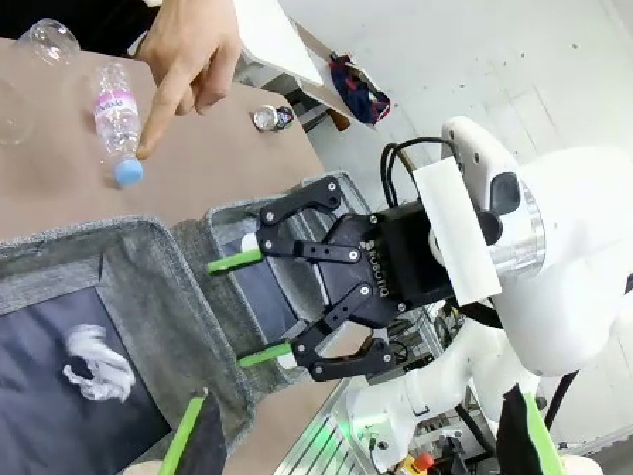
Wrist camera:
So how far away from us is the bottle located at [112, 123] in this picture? That's 55.8cm.
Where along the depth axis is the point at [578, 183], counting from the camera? Around 34.6cm.
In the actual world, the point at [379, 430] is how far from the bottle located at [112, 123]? About 82.3cm.
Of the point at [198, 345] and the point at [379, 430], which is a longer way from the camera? The point at [379, 430], by depth.
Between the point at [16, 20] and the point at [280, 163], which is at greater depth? Farther: the point at [280, 163]
